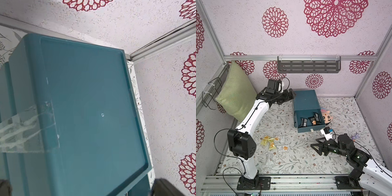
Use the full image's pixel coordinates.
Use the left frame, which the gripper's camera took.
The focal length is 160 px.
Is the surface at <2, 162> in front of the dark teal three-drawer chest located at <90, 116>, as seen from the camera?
no
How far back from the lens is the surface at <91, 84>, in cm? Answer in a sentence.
The surface at <91, 84> sits 21.8 cm from the camera.
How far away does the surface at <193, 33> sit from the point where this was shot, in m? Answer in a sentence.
From the viewpoint of this photo, the surface at <193, 33> is 0.654 m away.
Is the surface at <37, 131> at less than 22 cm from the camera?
yes
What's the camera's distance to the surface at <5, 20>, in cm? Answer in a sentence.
Relative to the camera, the surface at <5, 20> sits at a depth of 38.3 cm.
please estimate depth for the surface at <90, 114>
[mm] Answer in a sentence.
The surface at <90, 114> sits 205 mm from the camera.
